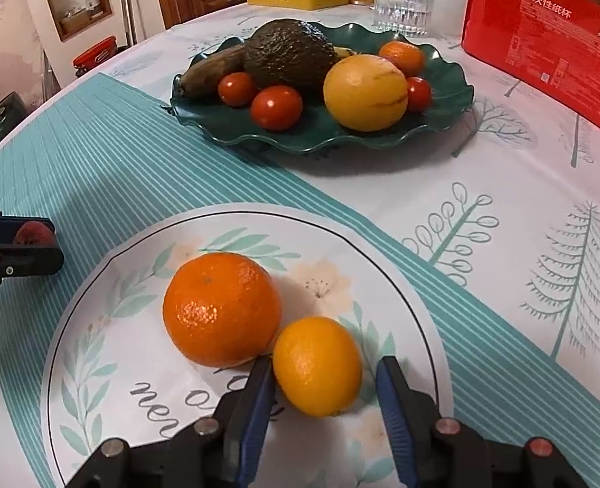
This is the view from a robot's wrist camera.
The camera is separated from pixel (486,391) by 0.111 meters.
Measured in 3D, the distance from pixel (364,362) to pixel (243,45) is 0.260 meters.
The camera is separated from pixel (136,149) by 0.227 meters.
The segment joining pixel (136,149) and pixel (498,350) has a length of 0.274 meters.
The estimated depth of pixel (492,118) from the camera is 0.229 meters.
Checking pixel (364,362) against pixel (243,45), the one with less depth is pixel (364,362).
